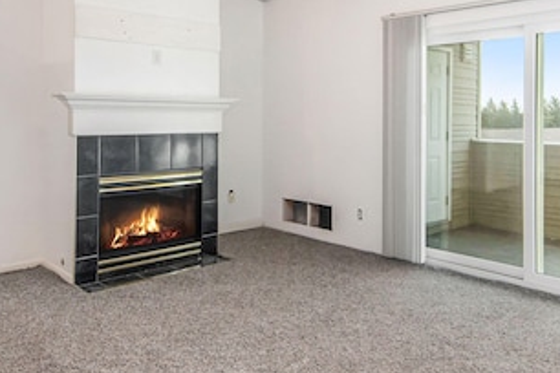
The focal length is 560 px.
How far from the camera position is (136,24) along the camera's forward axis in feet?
14.5

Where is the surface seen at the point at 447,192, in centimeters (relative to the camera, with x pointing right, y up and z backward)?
(143, -4, -467)

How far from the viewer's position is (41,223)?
495 cm

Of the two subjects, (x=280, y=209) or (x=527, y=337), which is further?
(x=280, y=209)

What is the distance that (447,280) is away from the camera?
4250mm

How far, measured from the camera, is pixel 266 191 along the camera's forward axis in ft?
20.4

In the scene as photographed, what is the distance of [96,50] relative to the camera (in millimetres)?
4276

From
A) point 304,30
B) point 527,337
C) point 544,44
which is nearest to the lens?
point 527,337

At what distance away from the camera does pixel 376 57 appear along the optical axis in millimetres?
4834

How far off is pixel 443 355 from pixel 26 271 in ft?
11.2

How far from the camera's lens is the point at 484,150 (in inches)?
170

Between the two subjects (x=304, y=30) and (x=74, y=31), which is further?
(x=304, y=30)

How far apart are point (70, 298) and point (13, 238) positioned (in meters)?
1.07

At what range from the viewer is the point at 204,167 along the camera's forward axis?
5.02 metres

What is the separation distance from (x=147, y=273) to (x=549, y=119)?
330 cm

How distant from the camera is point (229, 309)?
3.82m

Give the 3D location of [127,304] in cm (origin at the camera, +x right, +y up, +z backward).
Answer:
(-101, -76, -399)

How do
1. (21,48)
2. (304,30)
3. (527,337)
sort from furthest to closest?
(304,30), (21,48), (527,337)

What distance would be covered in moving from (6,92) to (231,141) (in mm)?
2147

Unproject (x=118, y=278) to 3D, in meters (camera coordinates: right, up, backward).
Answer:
(-1.22, -0.68, -4.52)

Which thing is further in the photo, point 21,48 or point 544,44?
point 21,48

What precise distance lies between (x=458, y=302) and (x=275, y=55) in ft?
10.7

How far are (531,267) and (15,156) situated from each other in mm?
4128
